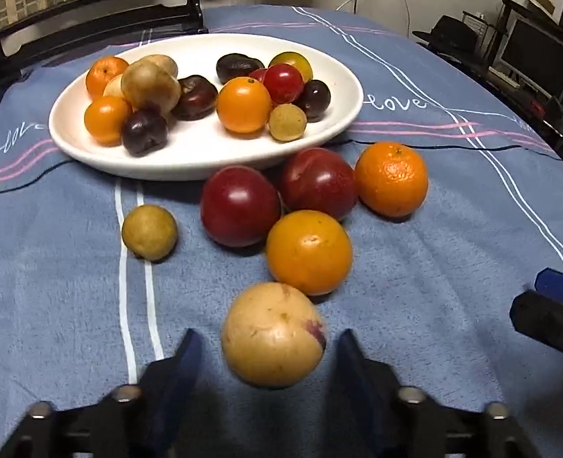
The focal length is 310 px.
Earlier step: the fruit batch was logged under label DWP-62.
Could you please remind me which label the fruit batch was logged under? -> DWP-62
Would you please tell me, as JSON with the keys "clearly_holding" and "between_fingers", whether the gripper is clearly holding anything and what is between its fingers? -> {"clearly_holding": false, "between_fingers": "round tan fruit-like item with a reddish patch"}
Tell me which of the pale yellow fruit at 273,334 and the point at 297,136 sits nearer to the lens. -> the pale yellow fruit at 273,334
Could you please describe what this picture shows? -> Black gripper fingers reach in over a blue patterned cloth where several round, fruit-like items lie in front of a white dish filled with more of them.
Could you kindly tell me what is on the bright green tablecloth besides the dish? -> The cloth is blue; round fruit-like items.
